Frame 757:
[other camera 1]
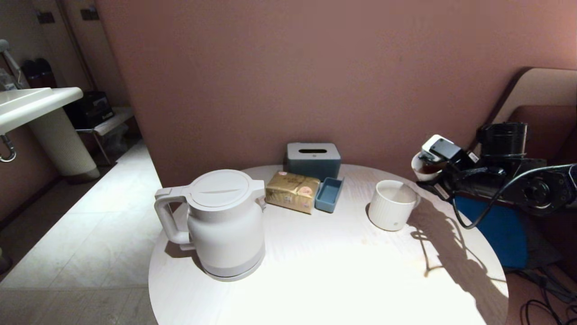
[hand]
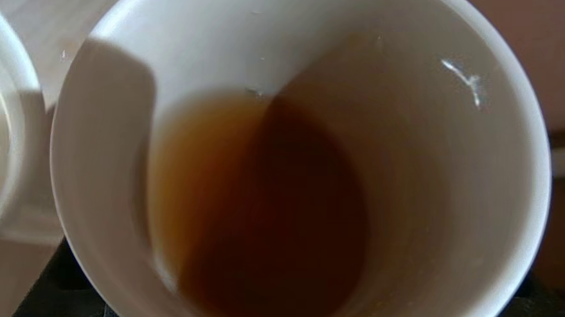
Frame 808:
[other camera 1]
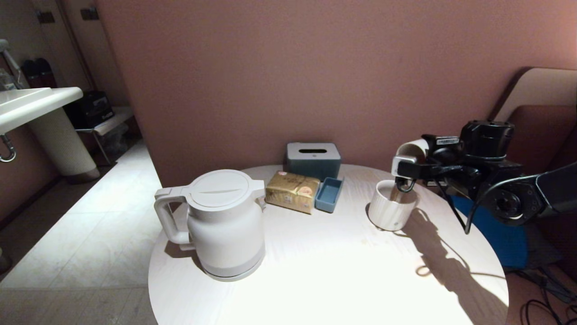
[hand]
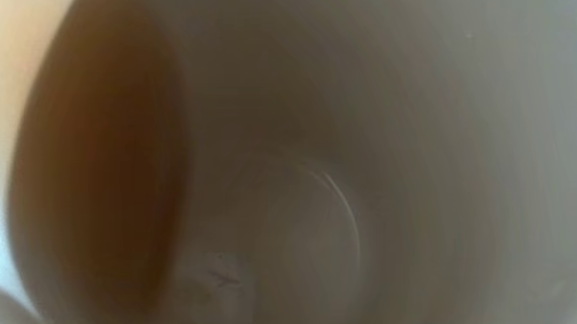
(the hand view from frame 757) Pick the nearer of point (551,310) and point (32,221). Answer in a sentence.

In the comparison between point (551,310) and point (32,221), the closer to the camera is point (551,310).

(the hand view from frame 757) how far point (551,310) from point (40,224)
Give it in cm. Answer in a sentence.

distance from point (551,310) to point (40,224) is roughly 19.7cm

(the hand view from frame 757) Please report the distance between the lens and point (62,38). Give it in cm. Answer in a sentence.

Point (62,38) lies at roughly 21.8cm from the camera.

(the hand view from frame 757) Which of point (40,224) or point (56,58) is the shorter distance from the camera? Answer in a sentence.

Of point (56,58) and point (40,224), the one nearer the lens is point (40,224).

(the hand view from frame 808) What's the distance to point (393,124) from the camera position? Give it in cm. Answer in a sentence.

The distance from the camera to point (393,124) comes out to 11.0cm.

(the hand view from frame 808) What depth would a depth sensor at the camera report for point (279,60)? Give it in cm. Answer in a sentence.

From where the picture was taken, point (279,60) is about 11.1cm away.

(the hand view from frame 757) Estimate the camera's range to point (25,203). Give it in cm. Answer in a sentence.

Measured from the camera, point (25,203) is 18.3cm away.

